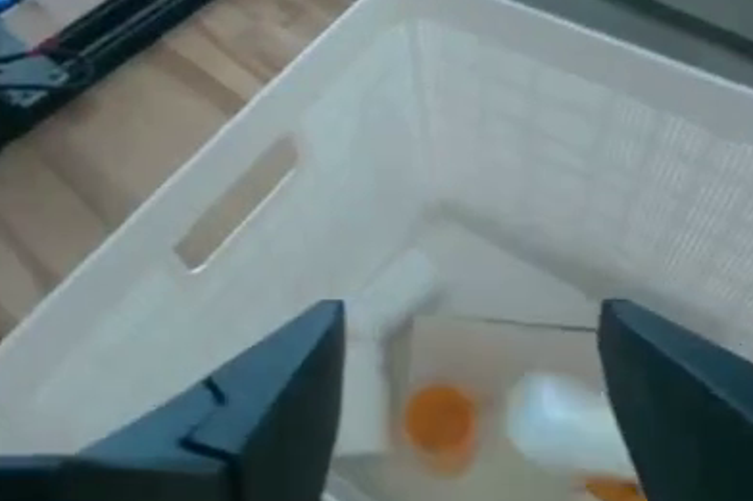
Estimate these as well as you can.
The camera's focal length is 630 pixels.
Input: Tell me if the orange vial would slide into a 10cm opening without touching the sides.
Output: Yes.
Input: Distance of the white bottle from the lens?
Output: 36.4cm.
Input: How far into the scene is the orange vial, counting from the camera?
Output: 37.6cm.
